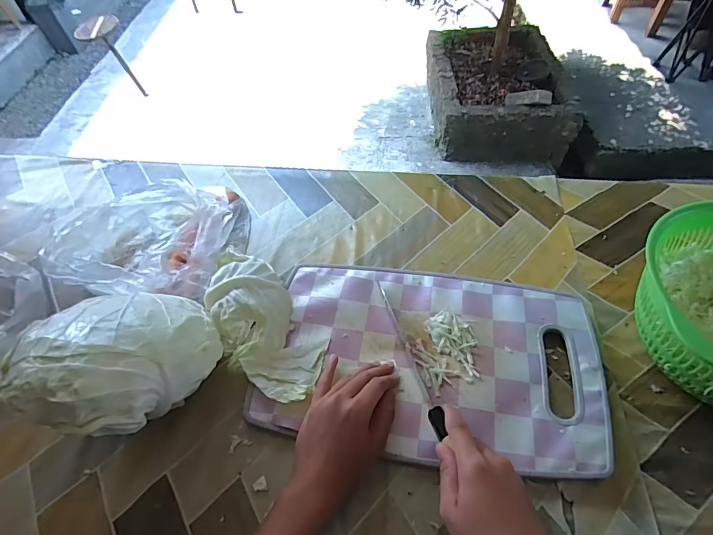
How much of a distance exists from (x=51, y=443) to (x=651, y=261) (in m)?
0.60

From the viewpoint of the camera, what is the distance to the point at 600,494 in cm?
37.1

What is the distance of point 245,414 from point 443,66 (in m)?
2.36

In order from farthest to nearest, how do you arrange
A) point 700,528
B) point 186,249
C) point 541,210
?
point 541,210
point 186,249
point 700,528

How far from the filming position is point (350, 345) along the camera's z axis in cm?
46.7

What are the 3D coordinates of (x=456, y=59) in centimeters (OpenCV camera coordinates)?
(58.5, -120.2, 242.4)

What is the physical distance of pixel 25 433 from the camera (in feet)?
1.43

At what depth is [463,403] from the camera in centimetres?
41.7

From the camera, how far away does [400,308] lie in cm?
50.0

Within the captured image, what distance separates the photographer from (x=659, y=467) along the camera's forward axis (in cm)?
38.1

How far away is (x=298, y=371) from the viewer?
1.452ft

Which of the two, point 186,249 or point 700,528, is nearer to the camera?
point 700,528

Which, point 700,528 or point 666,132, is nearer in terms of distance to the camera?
point 700,528

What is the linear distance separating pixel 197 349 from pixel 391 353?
196 mm

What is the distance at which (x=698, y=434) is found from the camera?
0.39 meters

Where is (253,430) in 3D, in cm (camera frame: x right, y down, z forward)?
(-10.0, 16.0, 42.3)

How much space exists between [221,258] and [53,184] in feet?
1.20

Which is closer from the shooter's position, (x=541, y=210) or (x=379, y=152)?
(x=541, y=210)

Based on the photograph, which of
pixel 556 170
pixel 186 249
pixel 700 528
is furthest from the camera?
pixel 556 170

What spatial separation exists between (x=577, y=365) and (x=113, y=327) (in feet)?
1.45

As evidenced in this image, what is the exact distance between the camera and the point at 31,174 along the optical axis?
28.26 inches

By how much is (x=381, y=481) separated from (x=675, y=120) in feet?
8.54

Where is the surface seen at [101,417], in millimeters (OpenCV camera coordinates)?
(-197, 116, 341)
